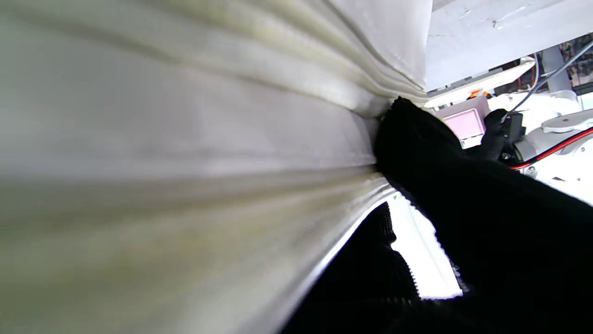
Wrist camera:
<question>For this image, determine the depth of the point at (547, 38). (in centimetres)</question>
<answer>about 53.8 centimetres</answer>
